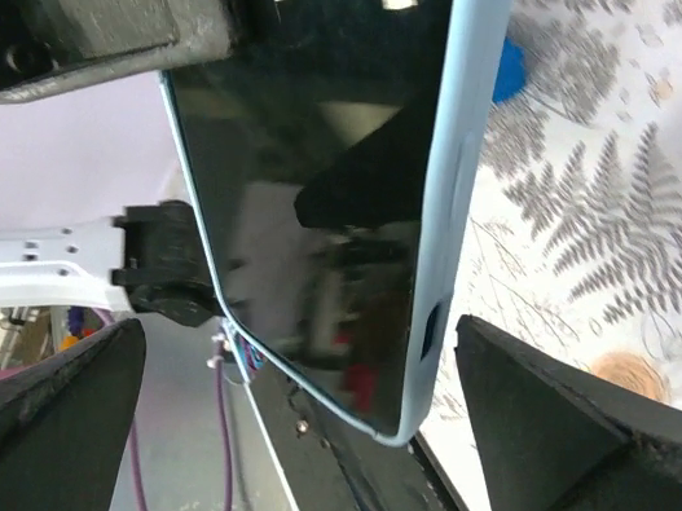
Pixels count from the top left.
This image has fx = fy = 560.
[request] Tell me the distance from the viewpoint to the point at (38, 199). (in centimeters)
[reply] 68.9
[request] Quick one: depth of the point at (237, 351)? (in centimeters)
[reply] 53.8
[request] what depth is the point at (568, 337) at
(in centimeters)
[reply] 31.3
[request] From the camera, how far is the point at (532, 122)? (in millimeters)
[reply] 357
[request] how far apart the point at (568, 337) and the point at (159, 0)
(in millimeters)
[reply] 282
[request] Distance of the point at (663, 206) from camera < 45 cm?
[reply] yes
